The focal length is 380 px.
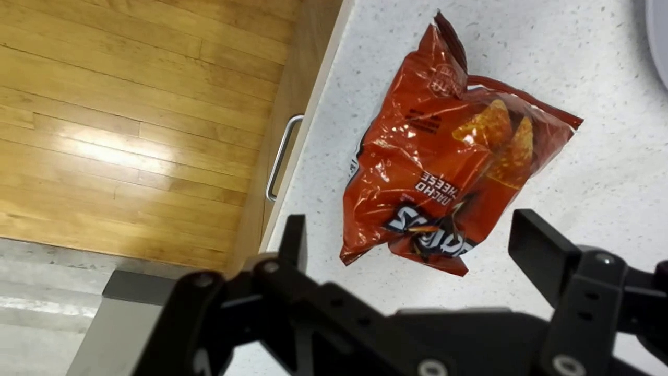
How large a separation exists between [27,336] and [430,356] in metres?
2.02

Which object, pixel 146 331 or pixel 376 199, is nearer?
pixel 376 199

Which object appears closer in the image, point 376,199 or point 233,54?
point 376,199

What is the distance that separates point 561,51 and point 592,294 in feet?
0.55

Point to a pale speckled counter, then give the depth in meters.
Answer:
(600, 177), 0.268 meters

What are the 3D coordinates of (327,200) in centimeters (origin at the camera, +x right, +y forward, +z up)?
(-0.6, 25.8, -0.8)

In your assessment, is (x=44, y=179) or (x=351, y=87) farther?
(x=44, y=179)

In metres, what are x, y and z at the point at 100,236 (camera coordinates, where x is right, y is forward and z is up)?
(-0.795, 1.289, -0.164)

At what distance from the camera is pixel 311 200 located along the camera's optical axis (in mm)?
256

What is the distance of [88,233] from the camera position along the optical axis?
1.28 m

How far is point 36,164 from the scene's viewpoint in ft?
3.67

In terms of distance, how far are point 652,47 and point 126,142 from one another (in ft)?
3.91

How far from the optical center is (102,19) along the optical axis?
3.020 ft

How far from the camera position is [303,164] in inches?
9.38

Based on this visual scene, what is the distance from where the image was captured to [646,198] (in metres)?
0.28

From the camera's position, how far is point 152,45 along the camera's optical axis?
3.168 ft

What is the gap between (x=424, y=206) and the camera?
18.7cm

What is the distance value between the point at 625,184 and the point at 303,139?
231 mm

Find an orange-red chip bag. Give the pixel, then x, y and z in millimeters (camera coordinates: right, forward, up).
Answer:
(433,157), at (45, 180, 14)
